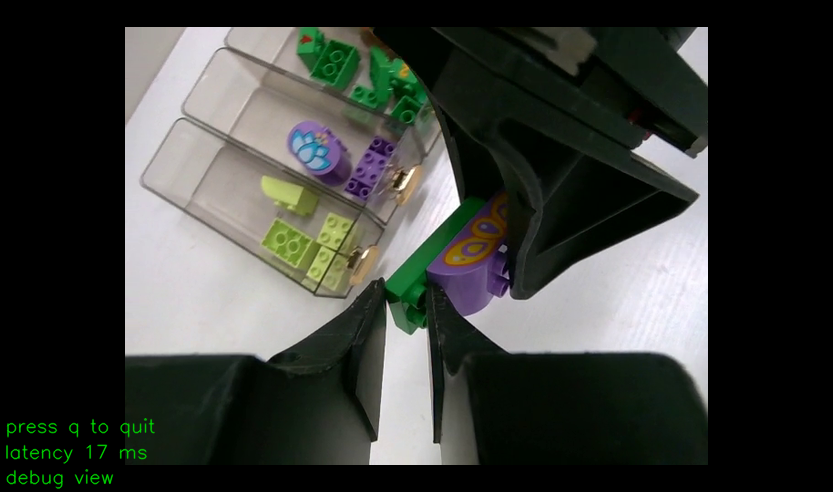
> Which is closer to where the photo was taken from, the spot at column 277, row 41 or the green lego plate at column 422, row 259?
the green lego plate at column 422, row 259
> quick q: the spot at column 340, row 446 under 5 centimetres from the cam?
nope
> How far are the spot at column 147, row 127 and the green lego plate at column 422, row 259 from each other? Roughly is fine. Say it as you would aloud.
forty-six centimetres
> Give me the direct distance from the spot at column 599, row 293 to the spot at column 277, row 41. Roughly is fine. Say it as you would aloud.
forty-three centimetres
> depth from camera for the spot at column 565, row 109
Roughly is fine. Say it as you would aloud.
eight centimetres
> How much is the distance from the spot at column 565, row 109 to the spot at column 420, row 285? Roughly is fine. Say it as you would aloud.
eight centimetres
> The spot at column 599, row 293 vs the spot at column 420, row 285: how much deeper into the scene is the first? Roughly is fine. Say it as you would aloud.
sixteen centimetres
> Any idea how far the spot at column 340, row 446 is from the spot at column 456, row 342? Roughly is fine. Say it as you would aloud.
three centimetres
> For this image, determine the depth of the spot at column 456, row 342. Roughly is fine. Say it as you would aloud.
eight centimetres
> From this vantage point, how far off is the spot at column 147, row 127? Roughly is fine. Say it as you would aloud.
forty-three centimetres
